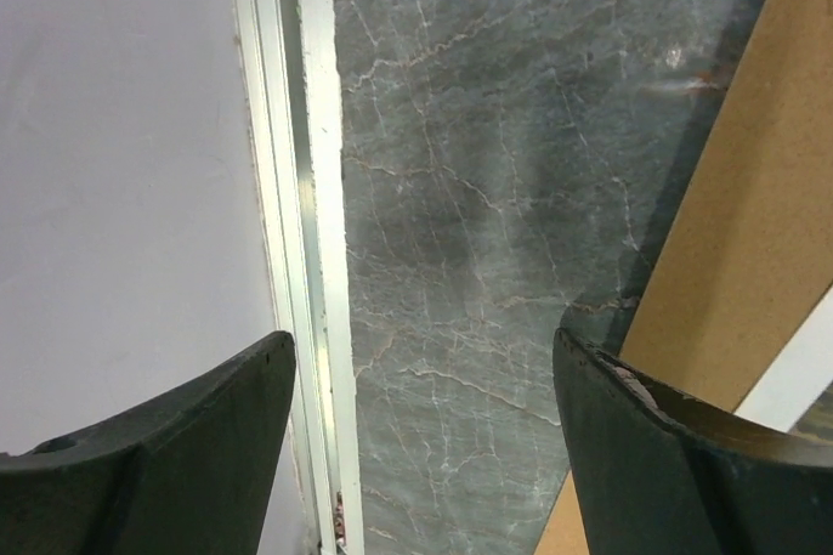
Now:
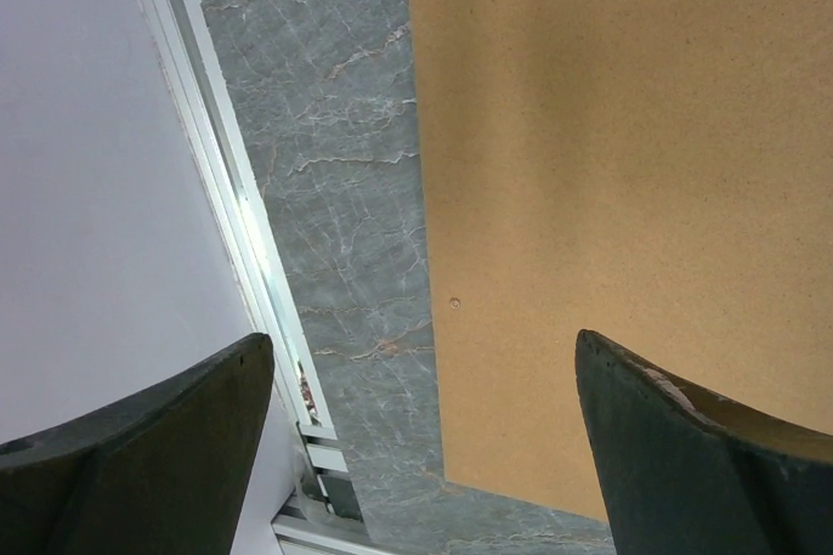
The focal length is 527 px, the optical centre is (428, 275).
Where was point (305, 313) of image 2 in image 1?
[370, 495]
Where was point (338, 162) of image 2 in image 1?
[474, 390]
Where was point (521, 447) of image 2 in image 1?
out of view
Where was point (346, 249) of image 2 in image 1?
[449, 468]
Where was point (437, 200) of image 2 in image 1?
hidden
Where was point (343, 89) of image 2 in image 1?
[514, 324]
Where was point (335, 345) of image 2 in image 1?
[397, 535]
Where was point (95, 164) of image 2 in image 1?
[149, 272]
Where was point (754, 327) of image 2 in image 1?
out of view
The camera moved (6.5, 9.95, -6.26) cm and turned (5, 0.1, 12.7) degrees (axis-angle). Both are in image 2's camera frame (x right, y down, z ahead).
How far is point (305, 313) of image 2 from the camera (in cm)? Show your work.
Same point in image 1: (370, 495)
Lens distortion: small
With the camera's turn undone = (370, 495) rotated by (-5, -0.1, -12.7) degrees = (424, 559)
Shift in y = 559 - 313 = 246 px
Pixels from centre = 559 - 275 = 284 px
Depth = (focal length * move down - pixels from centre * move ahead) / shift = (527 * 9.95 - 284 * (-6.26)) / 246 = (5243.65 - (-1777.84)) / 246 = 7021.49 / 246 = 28.5 cm
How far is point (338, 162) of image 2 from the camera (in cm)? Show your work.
Same point in image 1: (474, 390)
Lens distortion: small
With the camera's turn undone = (474, 390) rotated by (-5, -0.1, -12.7) degrees = (504, 426)
Shift in y = 426 - 162 = 264 px
Pixels from centre = 426 - 275 = 151 px
Depth = (focal length * move down - pixels from centre * move ahead) / shift = (527 * 9.95 - 151 * (-6.26)) / 264 = (5243.65 - (-945.26)) / 264 = 6188.91 / 264 = 23.4 cm
